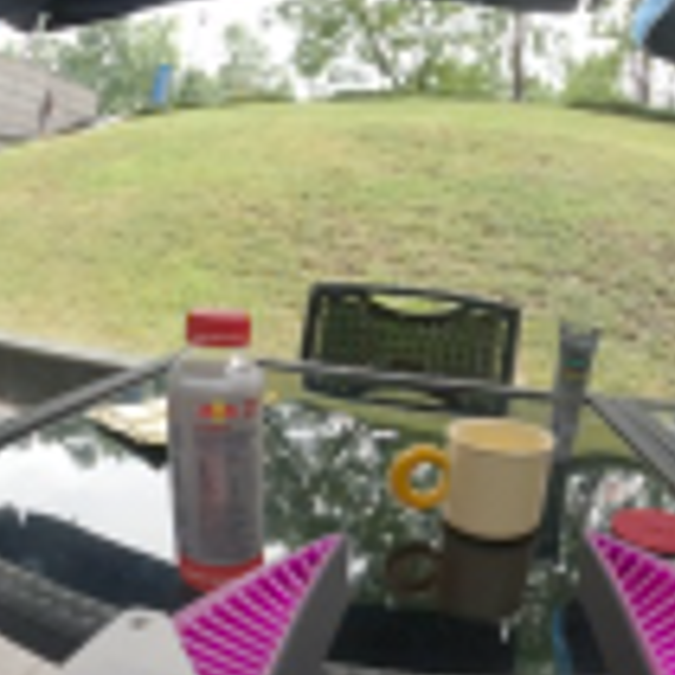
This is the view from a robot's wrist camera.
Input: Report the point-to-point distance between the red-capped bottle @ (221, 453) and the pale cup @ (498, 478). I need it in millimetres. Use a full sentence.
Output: The Euclidean distance from the red-capped bottle @ (221, 453) to the pale cup @ (498, 478) measures 215 mm.
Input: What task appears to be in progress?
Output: Possibly reaching for an item on the table
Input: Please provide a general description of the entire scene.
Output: The photo shows an outdoor setting with a dark, reflective table holding a bottle with a red cap and a cream cup with a yellow ring-shaped handle. A dark chair stands on the far side of the table, and a grassy slope rises behind it towards some trees. Two gripper fingers with ridged magenta surfaces are visible in the foreground.
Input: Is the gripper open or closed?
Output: The gripper is open.
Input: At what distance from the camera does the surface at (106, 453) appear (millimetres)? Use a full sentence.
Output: Measured from the camera, the surface at (106, 453) is 548 mm away.
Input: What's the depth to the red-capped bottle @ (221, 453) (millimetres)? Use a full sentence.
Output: The red-capped bottle @ (221, 453) lies at roughly 322 mm from the camera.
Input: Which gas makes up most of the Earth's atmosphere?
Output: Nitrogen
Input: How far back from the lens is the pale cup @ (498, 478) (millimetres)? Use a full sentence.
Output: From the look of it, the pale cup @ (498, 478) is 413 mm from the camera.
